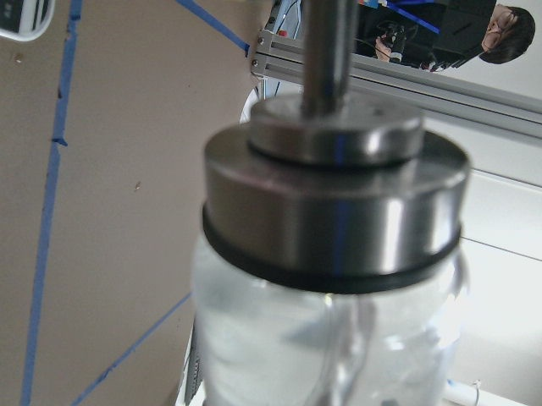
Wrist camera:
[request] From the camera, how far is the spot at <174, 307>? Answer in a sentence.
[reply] The depth is 0.609m.
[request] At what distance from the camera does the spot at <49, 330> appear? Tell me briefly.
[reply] Around 0.314m.
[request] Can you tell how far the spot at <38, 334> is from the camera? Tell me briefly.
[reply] Looks like 0.303m.
